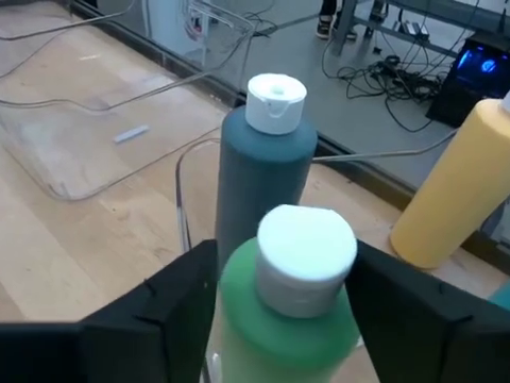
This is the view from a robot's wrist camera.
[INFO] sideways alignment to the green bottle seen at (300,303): 0.4 centimeters to the right.
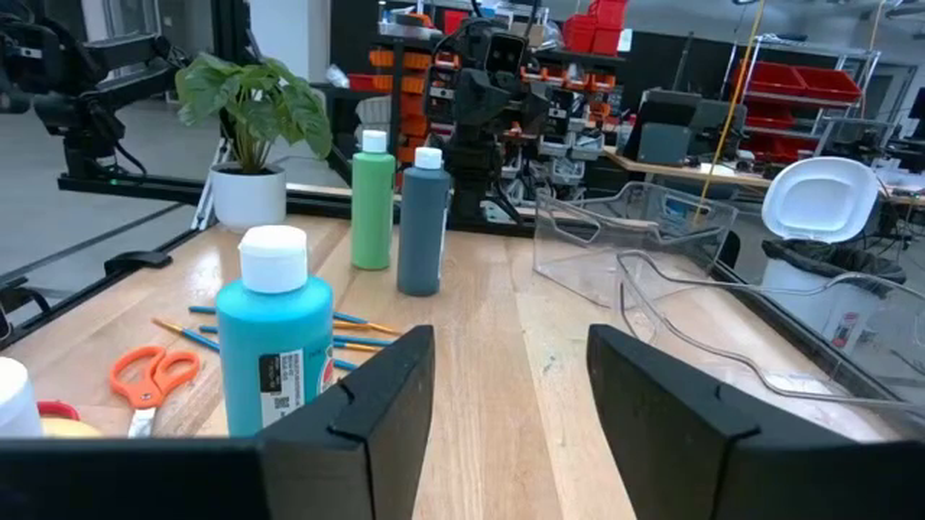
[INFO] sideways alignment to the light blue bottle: 9.0 centimeters to the left.
